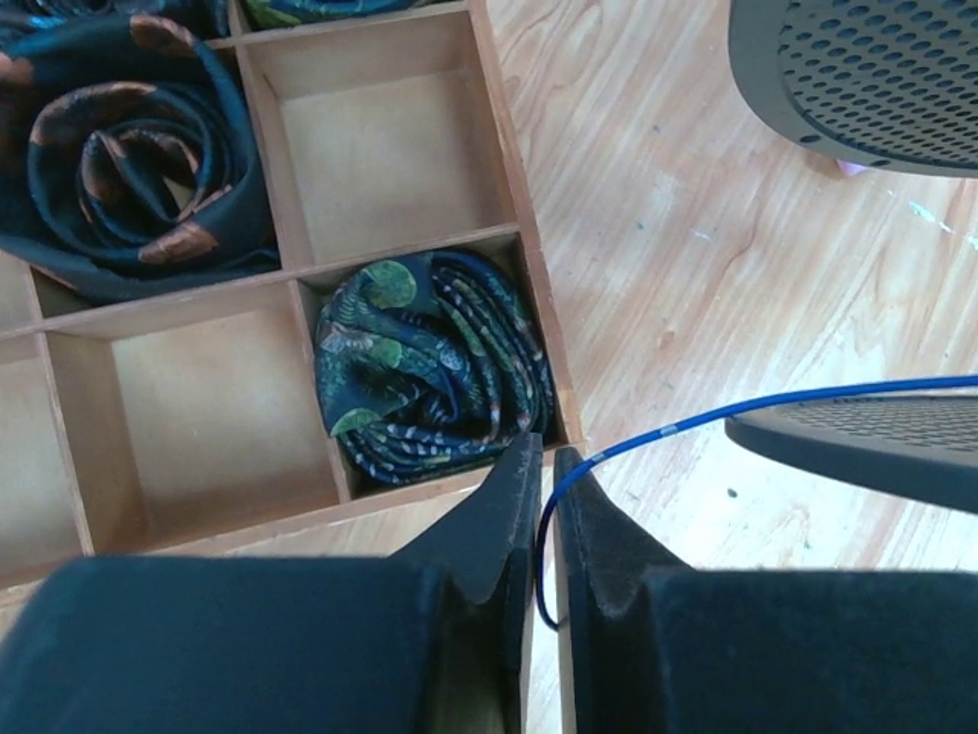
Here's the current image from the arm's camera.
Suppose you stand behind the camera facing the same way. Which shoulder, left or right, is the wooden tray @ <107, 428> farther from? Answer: right
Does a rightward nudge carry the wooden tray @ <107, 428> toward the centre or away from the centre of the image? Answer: toward the centre
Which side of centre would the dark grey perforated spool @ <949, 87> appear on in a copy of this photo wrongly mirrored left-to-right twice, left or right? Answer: right
